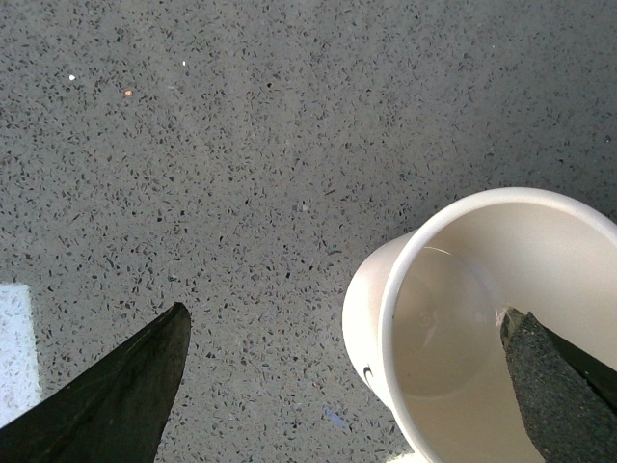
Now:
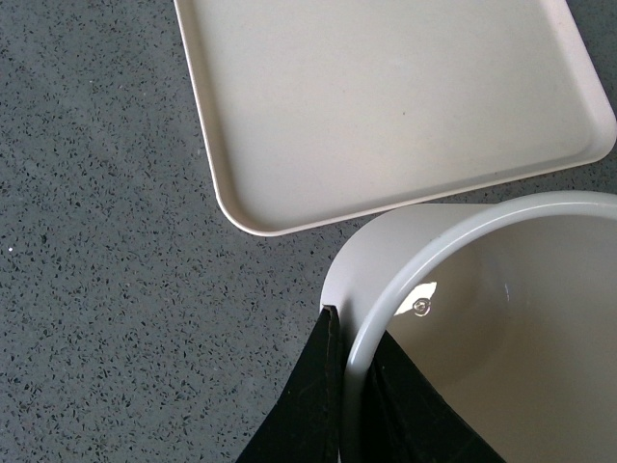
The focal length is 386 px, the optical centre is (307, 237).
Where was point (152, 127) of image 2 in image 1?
out of view
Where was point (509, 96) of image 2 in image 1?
out of view
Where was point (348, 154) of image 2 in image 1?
out of view
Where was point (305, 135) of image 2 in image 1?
out of view
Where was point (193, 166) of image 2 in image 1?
out of view
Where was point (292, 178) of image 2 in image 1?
out of view
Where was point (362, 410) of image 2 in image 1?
on the gripper
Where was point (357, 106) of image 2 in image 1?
out of view
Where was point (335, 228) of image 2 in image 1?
out of view
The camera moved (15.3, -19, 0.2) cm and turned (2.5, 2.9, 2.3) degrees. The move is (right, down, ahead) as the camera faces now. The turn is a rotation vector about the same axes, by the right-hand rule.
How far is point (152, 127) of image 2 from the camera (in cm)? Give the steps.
In image 1: out of view, so can't triangulate
Estimated depth: about 26.1 cm
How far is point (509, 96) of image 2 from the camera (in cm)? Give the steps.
In image 1: out of view, so can't triangulate
Estimated depth: about 29.8 cm
